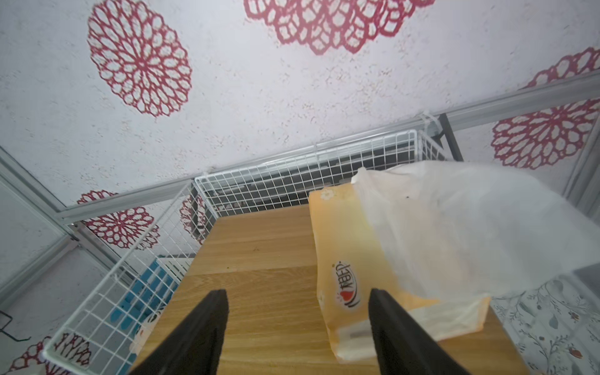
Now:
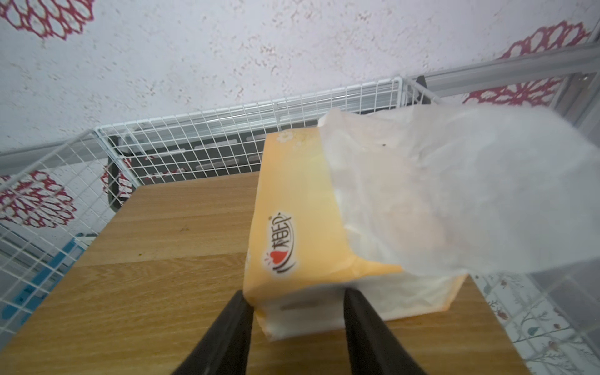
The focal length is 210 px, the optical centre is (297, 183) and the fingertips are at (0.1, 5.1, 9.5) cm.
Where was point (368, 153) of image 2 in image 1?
[397, 206]
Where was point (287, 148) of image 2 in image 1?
[331, 204]
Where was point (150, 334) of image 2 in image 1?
[243, 319]
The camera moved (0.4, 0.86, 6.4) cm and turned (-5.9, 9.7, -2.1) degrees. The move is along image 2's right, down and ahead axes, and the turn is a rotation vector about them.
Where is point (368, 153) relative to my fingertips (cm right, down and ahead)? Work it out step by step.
Same point in image 1: (397, 206)
Lens distortion: small, but non-square pixels can throw off triangulation
Depth ≈ 12.3 cm
Right of the camera = (x - centre x) × depth / focal length = (368 - 297) × 12.3 / 210 = 4.2 cm
Down from the camera = (y - centre y) × depth / focal length = (153 - 183) × 12.3 / 210 = -1.8 cm
Offset = (right, down, depth) - fingertips = (4.2, -1.8, 12.3) - (0.1, 5.1, 9.5) = (4.1, -6.9, 2.8) cm
Between the fingers? no
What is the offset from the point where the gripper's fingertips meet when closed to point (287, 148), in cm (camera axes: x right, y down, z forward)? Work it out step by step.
Same point in image 1: (331, 204)
Lens distortion: small, but non-square pixels can throw off triangulation
Depth ≈ 14.4 cm
Right of the camera ≈ -0.7 cm
Down from the camera ≈ -2.2 cm
Offset = (right, down, depth) - fingertips = (-0.7, -2.2, 14.4) - (0.1, 5.1, 9.5) = (-0.8, -7.3, 4.9) cm
Between the fingers? no
